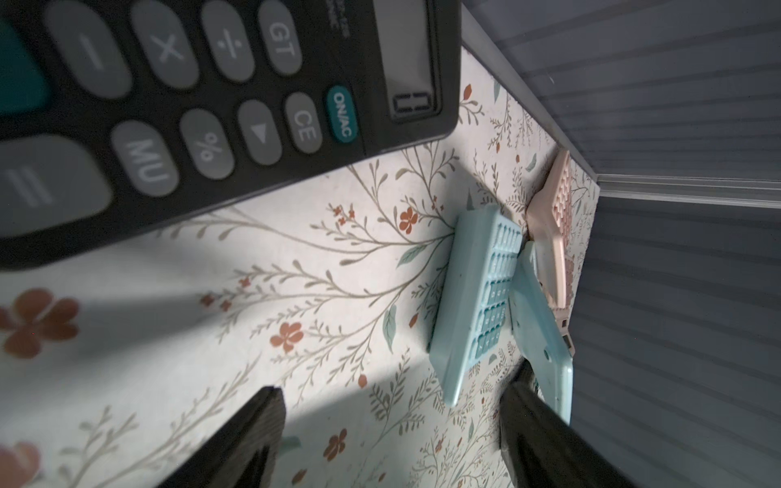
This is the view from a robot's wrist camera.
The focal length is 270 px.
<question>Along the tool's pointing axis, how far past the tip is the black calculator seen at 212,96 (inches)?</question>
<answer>0.8 in</answer>
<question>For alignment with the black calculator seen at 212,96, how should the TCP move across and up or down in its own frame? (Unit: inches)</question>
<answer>left: 1.9 in / up: 3.5 in</answer>
